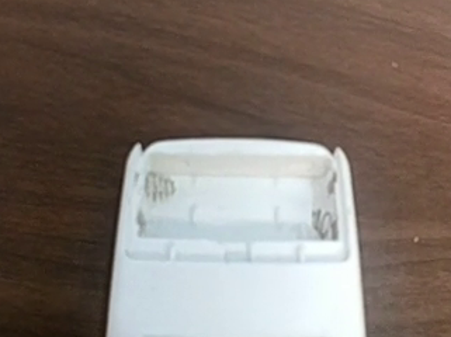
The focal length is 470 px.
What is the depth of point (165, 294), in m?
0.094
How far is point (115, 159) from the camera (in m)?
0.126
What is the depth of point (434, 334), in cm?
11.7
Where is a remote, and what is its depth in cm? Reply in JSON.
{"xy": [236, 315], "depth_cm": 9.2}
